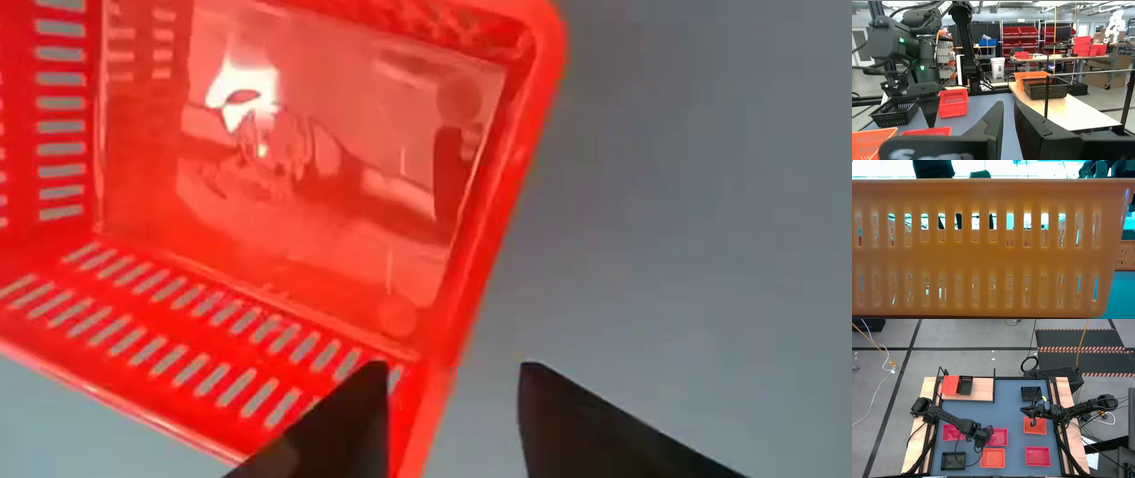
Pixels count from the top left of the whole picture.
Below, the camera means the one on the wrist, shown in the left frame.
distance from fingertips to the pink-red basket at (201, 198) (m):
0.12
